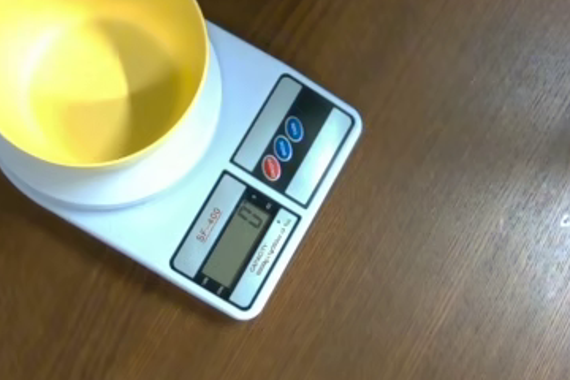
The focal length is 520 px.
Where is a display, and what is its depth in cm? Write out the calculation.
Location: (249, 222)
Opposite edges: (216, 279), (257, 208)
Size in the image = sqrt((257 - 216)**2 + (279 - 208)**2) = 82 px
Actual size ~ 5.0 cm
Distance = focal length * actual size / size in the image = 520 * 5.0 / 82 = 31.7 cm
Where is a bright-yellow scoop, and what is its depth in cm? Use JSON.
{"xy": [87, 48], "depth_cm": 29.9}
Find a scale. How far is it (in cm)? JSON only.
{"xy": [208, 219], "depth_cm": 30.9}
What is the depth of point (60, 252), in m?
0.325
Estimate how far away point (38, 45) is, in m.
0.291
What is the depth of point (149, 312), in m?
0.323
